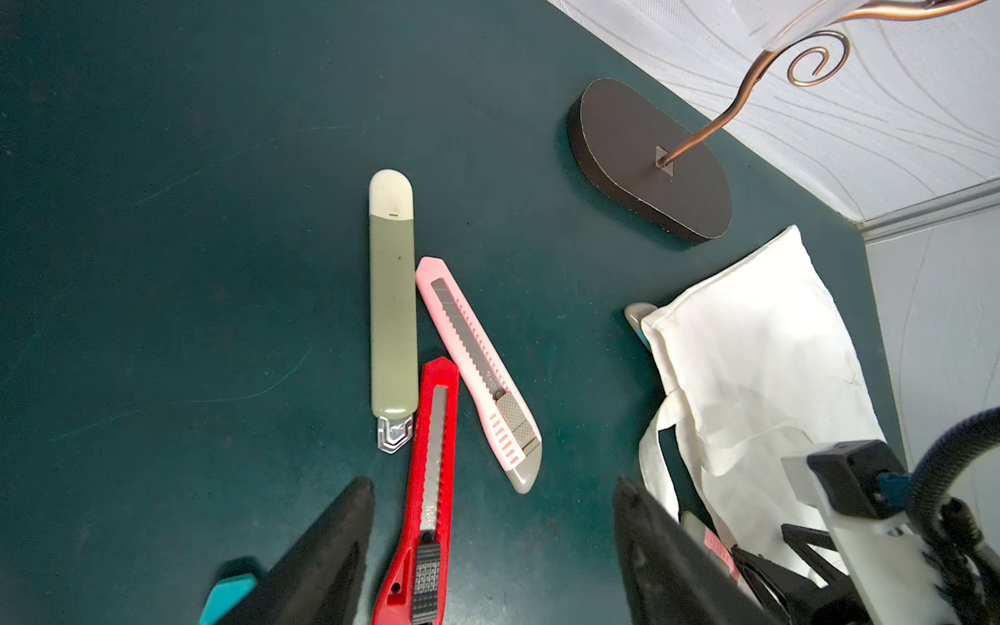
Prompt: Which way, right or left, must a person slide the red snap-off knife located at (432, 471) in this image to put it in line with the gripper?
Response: right

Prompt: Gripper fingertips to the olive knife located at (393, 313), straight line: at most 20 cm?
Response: yes

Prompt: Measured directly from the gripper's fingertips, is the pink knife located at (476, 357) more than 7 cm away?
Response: yes

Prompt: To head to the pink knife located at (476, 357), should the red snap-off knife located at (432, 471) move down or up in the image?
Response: up

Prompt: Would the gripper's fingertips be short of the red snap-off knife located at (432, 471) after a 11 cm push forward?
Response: no

